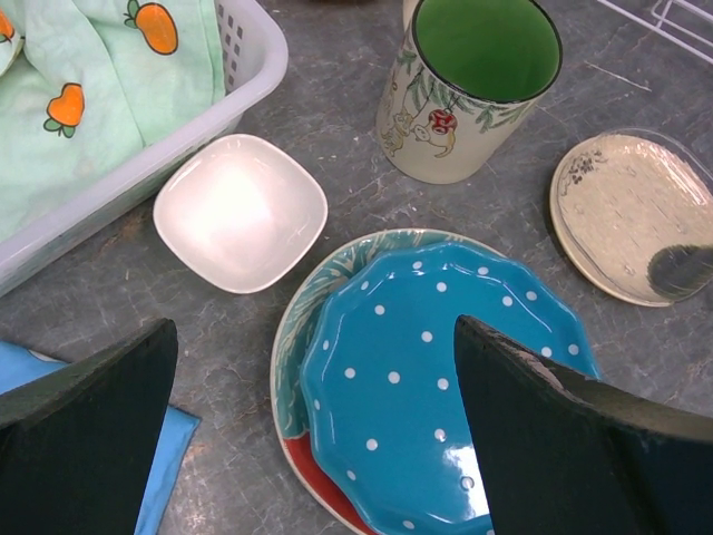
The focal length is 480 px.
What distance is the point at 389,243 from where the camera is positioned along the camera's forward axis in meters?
0.353

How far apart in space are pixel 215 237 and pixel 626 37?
0.448 meters

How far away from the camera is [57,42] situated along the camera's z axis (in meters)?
0.319

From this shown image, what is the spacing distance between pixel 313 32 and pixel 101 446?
416mm

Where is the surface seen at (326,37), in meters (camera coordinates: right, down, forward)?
(-0.027, -0.206, 0.429)

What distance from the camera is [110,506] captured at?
0.097 metres

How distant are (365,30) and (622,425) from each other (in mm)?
439

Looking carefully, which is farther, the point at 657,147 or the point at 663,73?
the point at 663,73

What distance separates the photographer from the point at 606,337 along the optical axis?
39.1cm

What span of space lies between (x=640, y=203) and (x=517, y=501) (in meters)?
0.399

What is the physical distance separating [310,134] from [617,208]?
26.7 centimetres

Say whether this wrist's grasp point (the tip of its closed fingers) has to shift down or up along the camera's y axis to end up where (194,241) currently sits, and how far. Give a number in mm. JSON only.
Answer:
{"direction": "up", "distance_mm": 37}

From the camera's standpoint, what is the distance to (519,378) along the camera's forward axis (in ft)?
0.334

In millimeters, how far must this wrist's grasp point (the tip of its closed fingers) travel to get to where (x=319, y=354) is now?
168

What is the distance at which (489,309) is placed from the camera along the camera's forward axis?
34.8 centimetres

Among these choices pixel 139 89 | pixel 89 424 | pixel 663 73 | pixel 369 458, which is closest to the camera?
pixel 89 424

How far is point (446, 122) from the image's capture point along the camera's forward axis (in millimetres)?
326

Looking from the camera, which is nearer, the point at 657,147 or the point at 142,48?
the point at 142,48

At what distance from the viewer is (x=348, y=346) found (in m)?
0.324

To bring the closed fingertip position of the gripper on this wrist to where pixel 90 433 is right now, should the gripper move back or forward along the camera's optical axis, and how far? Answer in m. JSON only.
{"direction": "back", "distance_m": 0.061}

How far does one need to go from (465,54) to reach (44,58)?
1.009ft

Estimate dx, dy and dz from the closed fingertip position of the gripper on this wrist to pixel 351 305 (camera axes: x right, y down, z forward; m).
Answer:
(0.009, 0.007, 0.183)

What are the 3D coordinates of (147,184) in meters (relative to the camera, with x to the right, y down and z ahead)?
(-0.139, -0.055, 0.309)

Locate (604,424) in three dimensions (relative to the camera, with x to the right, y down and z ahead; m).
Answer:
(0.037, 0.023, 0.074)

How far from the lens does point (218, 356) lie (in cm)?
33.1

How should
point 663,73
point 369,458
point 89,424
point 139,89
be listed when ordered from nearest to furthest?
point 89,424, point 369,458, point 139,89, point 663,73

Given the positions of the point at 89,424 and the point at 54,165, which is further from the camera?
the point at 54,165
